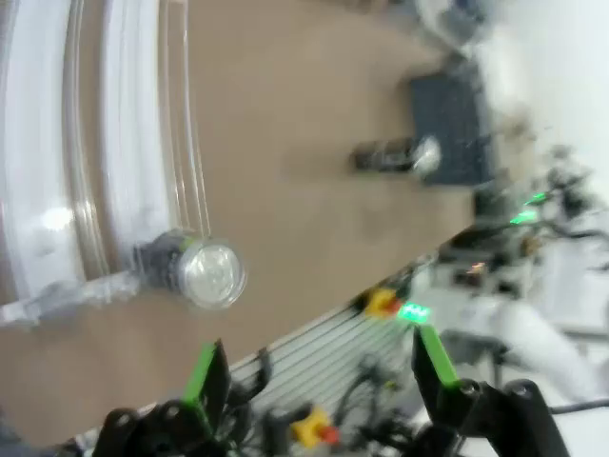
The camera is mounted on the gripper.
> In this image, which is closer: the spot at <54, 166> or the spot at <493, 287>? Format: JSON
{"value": "spot at <54, 166>"}
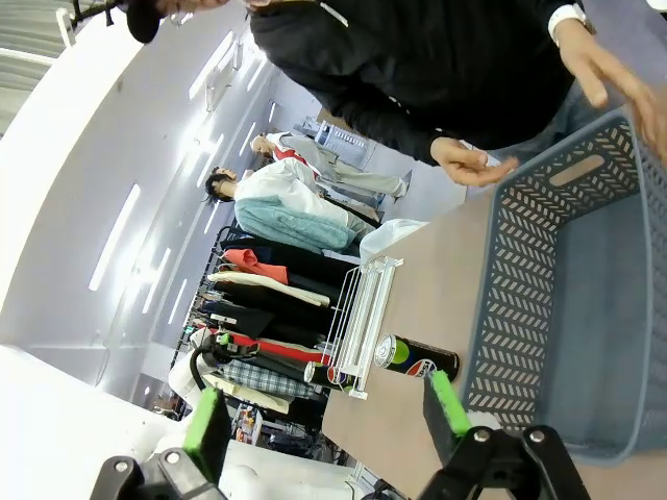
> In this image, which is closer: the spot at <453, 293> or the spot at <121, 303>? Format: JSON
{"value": "spot at <453, 293>"}
